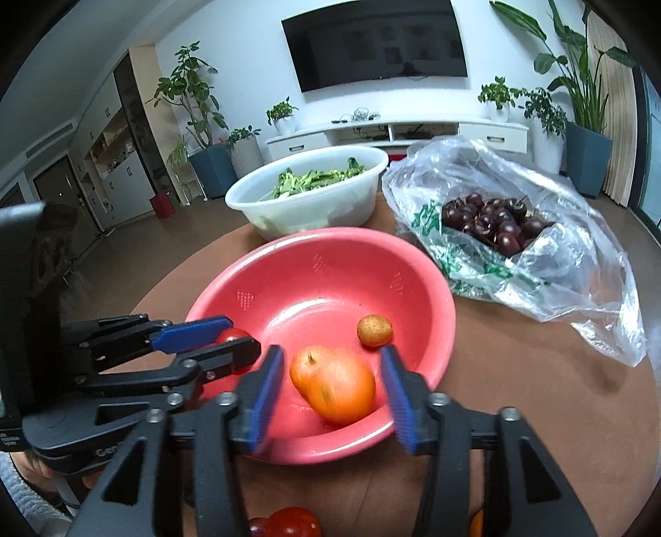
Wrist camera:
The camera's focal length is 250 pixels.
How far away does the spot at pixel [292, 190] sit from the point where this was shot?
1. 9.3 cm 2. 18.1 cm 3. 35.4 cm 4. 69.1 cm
3
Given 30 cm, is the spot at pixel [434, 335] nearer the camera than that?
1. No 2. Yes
2
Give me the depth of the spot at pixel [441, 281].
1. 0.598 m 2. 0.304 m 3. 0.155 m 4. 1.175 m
3
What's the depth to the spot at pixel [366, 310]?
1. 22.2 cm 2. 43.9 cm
1
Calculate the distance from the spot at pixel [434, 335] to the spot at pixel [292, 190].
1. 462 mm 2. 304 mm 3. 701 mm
2
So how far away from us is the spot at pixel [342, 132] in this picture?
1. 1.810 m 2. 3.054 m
1
